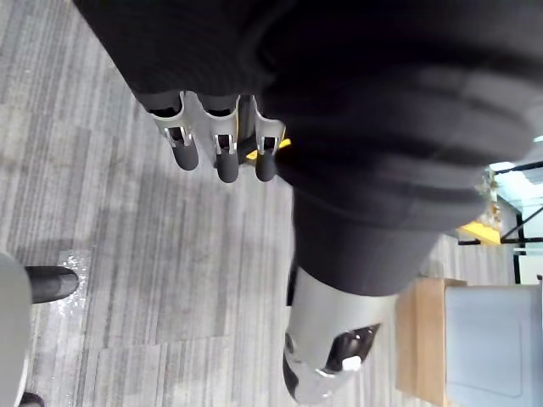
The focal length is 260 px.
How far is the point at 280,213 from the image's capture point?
33.02 inches

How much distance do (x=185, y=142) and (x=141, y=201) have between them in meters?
0.516

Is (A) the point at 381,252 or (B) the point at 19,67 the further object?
(B) the point at 19,67

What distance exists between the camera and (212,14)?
0.047m

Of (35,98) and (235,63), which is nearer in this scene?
(235,63)

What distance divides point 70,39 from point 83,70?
0.069 meters

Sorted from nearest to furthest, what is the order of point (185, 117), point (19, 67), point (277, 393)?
point (185, 117) → point (19, 67) → point (277, 393)

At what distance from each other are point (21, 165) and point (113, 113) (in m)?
0.203

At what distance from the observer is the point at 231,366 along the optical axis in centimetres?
68.7

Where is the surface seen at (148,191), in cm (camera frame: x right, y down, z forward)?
(-30.4, -5.0, 60.7)

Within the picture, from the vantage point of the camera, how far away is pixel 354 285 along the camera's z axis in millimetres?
75

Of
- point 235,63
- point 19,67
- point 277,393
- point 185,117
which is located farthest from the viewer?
point 277,393

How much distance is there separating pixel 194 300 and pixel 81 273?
0.804 ft

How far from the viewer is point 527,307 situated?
35.22 inches

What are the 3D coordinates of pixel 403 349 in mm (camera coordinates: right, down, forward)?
(587, 639, 1199)

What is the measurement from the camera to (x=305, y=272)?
0.084 meters

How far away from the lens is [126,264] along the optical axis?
56.9 centimetres

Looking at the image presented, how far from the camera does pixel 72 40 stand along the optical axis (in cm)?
55.4

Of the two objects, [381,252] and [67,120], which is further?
[67,120]

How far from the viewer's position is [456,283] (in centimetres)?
113.0

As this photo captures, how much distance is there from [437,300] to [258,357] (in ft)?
2.810

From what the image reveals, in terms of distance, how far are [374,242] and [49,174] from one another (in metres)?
0.659

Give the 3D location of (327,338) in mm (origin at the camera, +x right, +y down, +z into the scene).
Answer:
(18, 47, 96)
